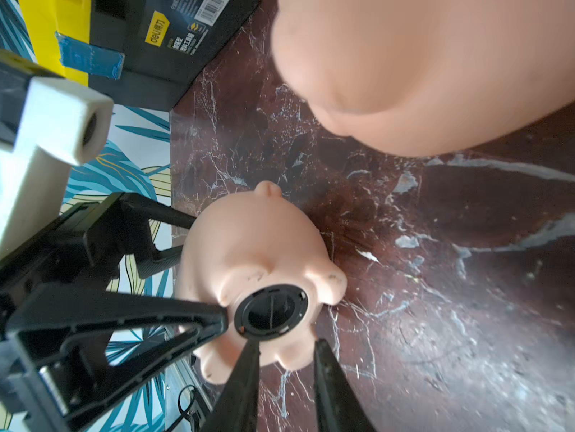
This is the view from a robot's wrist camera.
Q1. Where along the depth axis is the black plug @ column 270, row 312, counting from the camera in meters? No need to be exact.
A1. 0.14

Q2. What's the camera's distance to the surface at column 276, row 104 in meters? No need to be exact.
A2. 0.23

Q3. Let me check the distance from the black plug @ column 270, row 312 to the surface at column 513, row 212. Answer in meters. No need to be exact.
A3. 0.12

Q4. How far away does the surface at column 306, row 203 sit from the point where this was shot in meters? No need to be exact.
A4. 0.20

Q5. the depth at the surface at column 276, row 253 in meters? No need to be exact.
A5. 0.13

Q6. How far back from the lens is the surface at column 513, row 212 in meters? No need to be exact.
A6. 0.11

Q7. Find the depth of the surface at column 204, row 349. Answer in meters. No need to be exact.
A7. 0.13

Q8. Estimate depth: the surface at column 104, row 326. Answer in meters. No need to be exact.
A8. 0.10

